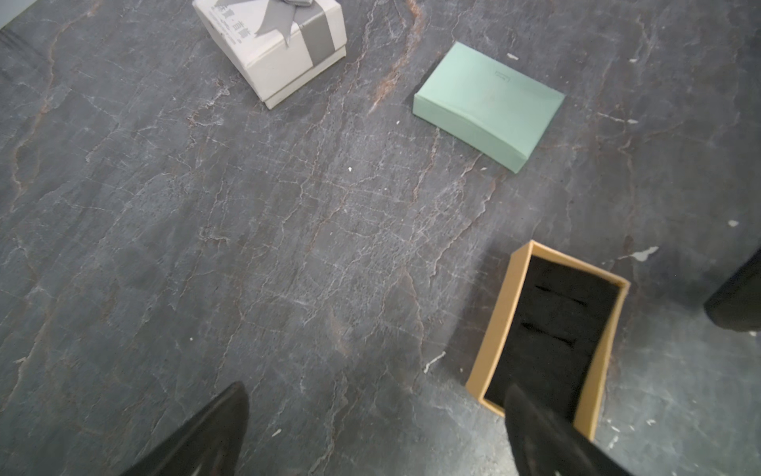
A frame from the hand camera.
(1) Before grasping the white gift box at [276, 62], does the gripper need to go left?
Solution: yes
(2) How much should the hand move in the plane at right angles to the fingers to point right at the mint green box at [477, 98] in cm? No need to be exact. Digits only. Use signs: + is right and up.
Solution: (6, 9)
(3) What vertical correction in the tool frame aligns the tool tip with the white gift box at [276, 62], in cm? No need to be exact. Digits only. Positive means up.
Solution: 11
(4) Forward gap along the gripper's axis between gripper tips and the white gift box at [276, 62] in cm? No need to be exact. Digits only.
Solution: 14
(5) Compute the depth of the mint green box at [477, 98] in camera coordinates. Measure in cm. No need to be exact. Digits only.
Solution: 17
